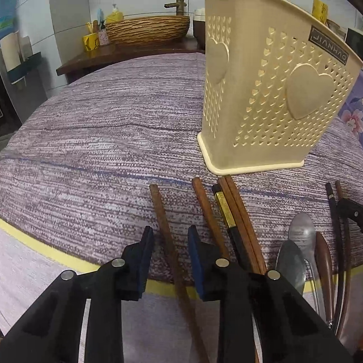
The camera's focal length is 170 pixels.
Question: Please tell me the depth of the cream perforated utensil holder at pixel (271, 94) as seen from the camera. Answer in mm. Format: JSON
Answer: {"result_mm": 90}

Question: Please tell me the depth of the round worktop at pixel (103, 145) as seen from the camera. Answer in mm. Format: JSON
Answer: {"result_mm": 176}

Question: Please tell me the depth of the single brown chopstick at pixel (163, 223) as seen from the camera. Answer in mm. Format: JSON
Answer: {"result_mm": 129}

